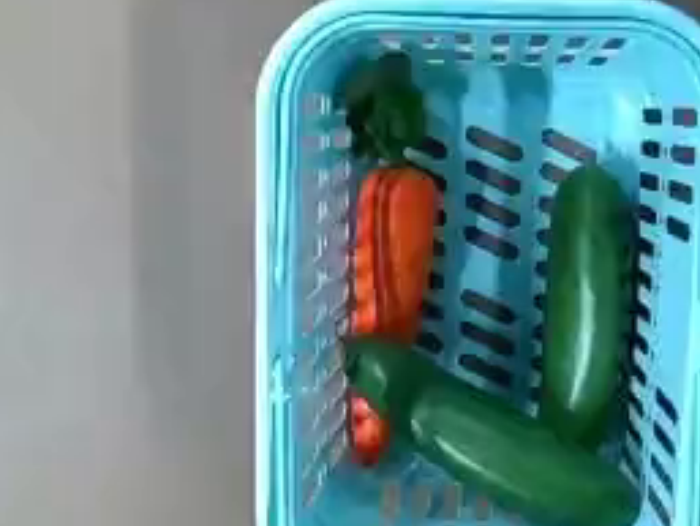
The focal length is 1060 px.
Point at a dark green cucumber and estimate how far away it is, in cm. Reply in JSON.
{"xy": [464, 431], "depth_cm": 52.5}
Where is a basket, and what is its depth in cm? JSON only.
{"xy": [543, 85], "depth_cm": 57.2}
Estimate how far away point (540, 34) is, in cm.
43.9
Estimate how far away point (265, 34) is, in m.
0.573
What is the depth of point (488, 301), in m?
0.594
